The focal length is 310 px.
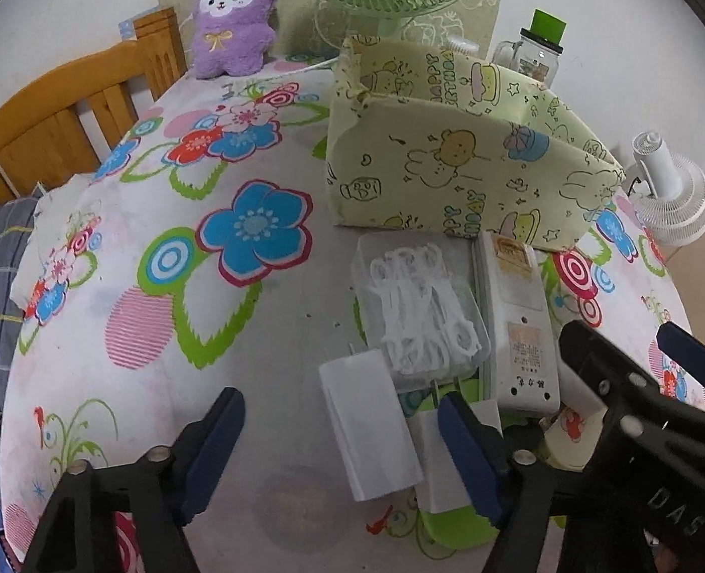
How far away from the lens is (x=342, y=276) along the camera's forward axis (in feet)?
0.623

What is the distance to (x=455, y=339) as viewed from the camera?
5.94 inches

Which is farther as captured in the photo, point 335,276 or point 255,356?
point 335,276

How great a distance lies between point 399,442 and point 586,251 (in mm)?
254

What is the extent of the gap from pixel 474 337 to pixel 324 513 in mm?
117

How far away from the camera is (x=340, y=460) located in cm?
13.5

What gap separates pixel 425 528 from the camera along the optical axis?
116 millimetres

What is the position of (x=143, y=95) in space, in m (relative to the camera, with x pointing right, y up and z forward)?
(-0.417, 0.405, 0.433)

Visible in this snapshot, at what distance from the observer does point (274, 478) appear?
12.7 cm

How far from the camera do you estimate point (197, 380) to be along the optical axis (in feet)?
0.487

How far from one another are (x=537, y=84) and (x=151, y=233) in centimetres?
37.4

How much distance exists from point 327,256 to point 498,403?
0.133 m

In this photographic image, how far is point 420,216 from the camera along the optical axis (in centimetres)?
19.3

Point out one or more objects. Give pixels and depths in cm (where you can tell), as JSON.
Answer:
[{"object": "wooden headboard", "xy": [61, 130]}, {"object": "pale green patterned box", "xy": [457, 170], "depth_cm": 15.6}, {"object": "long white power strip", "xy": [517, 321], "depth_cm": 15.5}]

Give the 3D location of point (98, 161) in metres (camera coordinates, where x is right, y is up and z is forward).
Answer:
(-0.623, 0.329, 0.527)

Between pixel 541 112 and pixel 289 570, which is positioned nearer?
pixel 289 570

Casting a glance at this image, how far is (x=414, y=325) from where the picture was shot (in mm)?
158

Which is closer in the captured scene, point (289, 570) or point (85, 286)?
point (289, 570)
